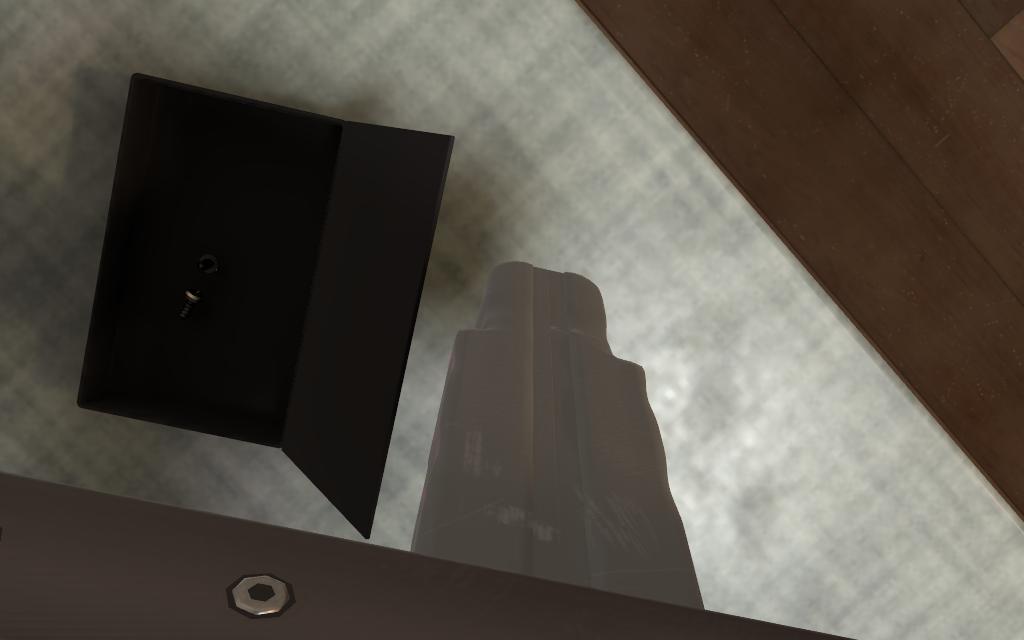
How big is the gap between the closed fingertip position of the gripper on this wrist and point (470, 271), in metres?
0.059

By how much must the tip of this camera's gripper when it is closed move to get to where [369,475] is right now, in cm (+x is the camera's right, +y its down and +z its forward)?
(-3.3, 3.0, 0.2)

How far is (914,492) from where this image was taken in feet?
0.835

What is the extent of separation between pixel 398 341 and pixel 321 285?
4.3 centimetres

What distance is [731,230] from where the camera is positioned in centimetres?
24.3

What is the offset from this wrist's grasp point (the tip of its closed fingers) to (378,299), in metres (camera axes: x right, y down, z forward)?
(-0.032, -0.005, 0.007)

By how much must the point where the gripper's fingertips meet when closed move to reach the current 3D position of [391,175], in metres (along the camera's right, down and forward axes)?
(-0.029, -0.031, 0.009)

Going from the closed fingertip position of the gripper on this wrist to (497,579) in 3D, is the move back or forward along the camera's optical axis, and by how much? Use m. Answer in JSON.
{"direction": "back", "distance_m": 0.111}

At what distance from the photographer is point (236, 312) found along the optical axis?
24.0cm

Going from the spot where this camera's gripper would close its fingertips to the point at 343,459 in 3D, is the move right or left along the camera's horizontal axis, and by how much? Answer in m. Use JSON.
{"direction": "left", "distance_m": 0.040}

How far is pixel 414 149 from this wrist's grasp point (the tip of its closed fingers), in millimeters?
42

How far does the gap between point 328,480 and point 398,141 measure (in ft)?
0.241

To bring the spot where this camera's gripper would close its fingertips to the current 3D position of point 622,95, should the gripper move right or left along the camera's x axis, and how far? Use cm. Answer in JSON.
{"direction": "right", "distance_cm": 2.3}

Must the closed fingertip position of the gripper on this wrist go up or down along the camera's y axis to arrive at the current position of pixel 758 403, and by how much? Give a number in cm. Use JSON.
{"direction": "down", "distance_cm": 2.1}

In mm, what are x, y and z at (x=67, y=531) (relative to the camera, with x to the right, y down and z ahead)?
(-32, 15, 68)

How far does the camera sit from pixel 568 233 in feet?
0.791

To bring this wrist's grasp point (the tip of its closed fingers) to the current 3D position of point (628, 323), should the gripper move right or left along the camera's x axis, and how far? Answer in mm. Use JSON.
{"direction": "right", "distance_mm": 26}

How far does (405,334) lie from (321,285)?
4.5 centimetres

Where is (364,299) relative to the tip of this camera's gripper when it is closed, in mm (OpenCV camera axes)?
(-35, -5, 13)

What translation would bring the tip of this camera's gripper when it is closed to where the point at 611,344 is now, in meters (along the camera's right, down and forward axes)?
(0.022, 0.006, 0.060)
